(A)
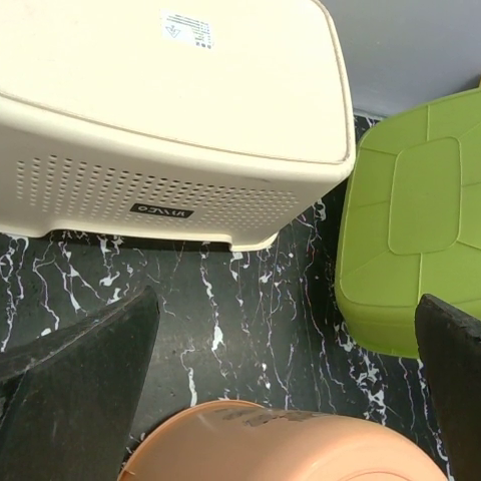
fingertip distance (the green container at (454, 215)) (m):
0.323
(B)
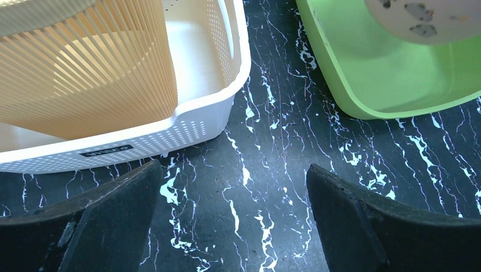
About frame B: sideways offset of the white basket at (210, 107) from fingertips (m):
0.024 to the left
